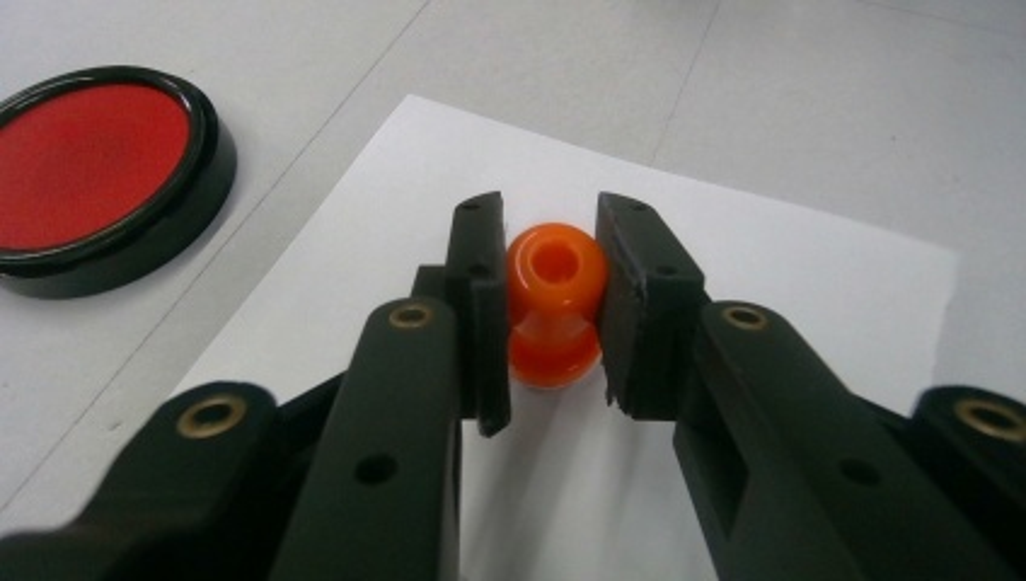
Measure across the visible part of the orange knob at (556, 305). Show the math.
Actual size: about 3.3 cm
Opposite edges: (556, 223), (556, 386)
Apparent size = 386 - 223 = 163 px
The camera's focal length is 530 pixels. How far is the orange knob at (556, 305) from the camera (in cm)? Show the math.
Depth = focal length * actual size / apparent size = 530 * 3.3 / 163 = 10.7 cm
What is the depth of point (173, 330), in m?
0.12
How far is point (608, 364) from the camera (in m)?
0.09
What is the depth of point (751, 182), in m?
0.14
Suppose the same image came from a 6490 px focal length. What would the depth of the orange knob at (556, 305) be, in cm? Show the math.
Depth = focal length * actual size / apparent size = 6490 * 3.3 / 163 = 131.4 cm
